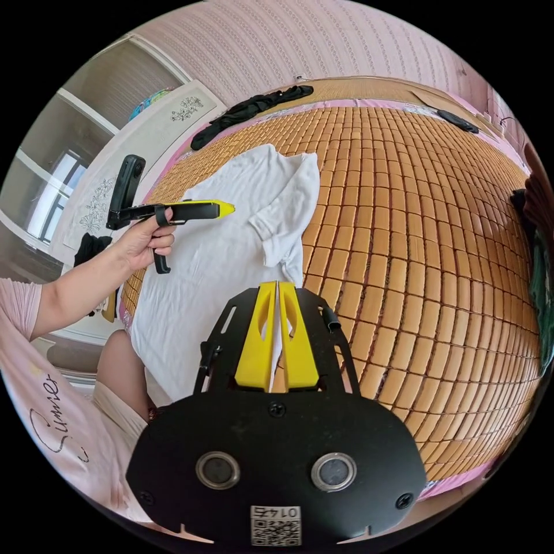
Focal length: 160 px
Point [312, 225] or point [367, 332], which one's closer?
point [367, 332]
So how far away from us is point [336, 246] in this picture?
18.7 cm
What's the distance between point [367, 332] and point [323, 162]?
28.8 cm
